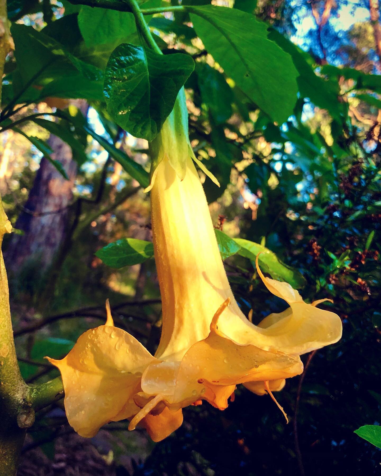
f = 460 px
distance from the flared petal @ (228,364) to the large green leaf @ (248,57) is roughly 0.291 meters
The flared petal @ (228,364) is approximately 0.054 meters in width.
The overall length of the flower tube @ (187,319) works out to 0.245 meters.
